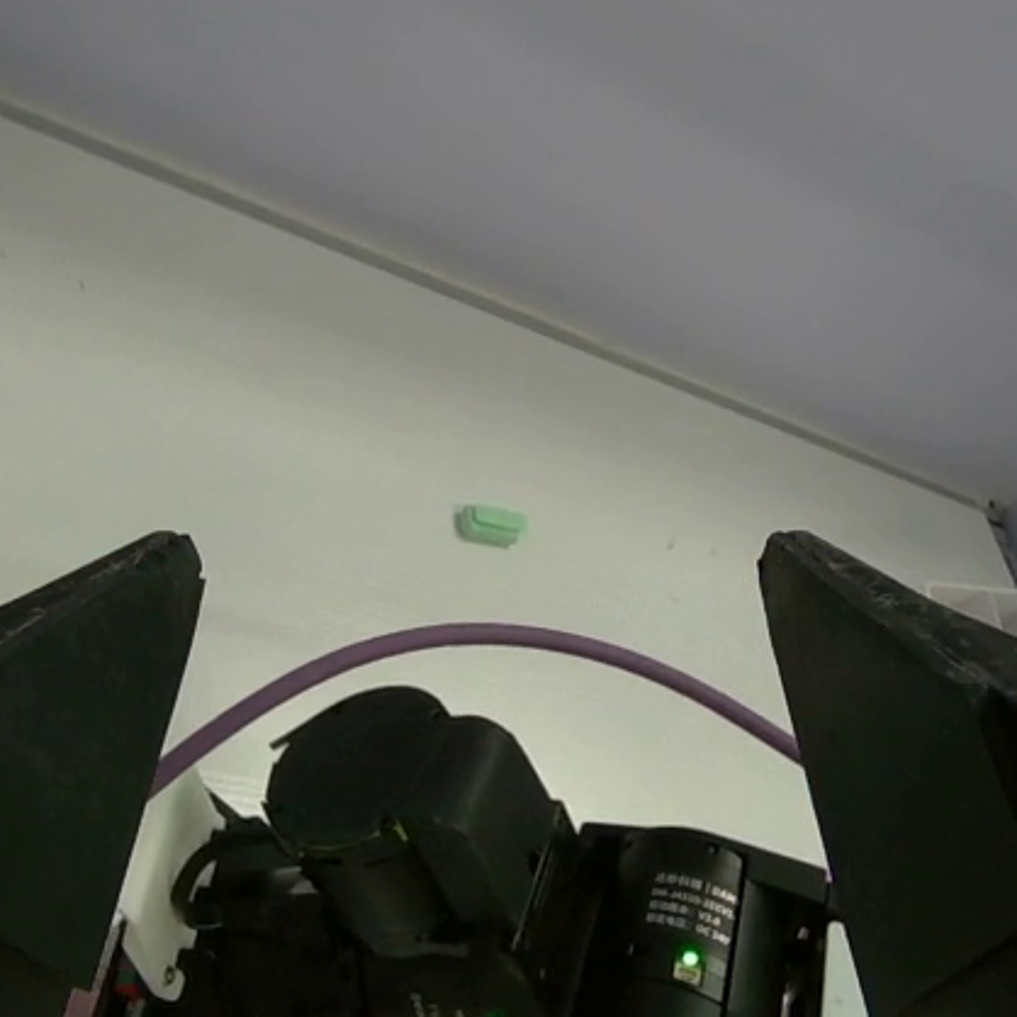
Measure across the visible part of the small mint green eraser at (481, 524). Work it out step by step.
True size ≈ 4.7 cm
Endpoints: (454, 519), (521, 532)
Apparent size = sqrt((521 - 454)^2 + (532 - 519)^2) = 68 px
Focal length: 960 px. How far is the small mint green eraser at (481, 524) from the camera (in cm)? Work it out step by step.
Distance = focal length * true size / apparent size = 960 * 4.7 / 68 = 66.4 cm
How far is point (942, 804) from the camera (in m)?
0.090
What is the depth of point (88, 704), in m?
0.114
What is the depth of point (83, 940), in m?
0.113
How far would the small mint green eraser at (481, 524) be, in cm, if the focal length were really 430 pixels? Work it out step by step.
Distance = focal length * true size / apparent size = 430 * 4.7 / 68 = 29.7 cm
